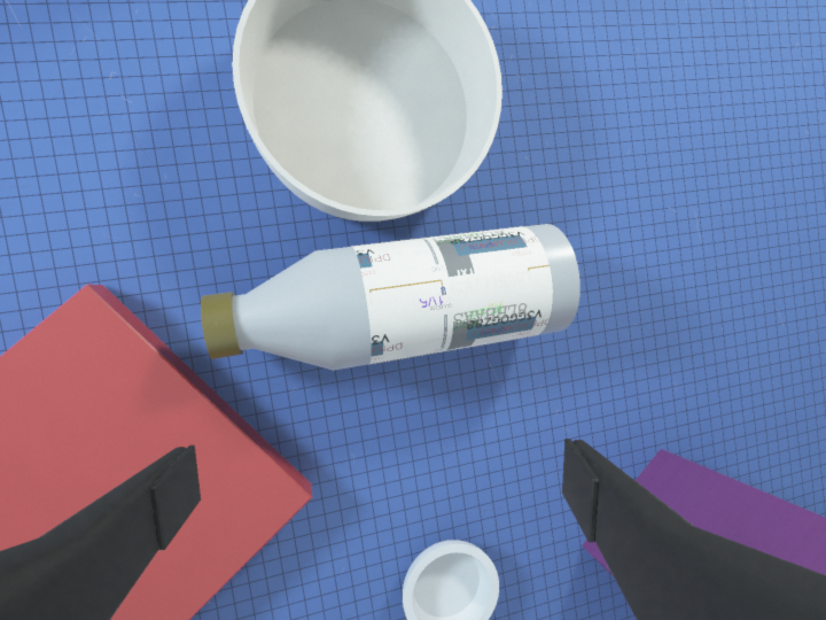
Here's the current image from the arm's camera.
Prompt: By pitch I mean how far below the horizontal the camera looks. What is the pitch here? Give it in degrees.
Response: 77°

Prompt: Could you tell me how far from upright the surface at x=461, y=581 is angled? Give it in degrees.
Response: 90°

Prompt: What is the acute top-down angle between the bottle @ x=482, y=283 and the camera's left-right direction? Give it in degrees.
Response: 8°

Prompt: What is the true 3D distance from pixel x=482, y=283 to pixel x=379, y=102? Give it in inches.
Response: 5 in

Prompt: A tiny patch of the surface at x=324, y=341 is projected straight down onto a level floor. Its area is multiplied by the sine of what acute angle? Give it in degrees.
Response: 54°

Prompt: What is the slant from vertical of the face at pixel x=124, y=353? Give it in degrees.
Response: 90°

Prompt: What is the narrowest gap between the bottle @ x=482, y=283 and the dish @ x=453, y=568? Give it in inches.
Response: 4 in

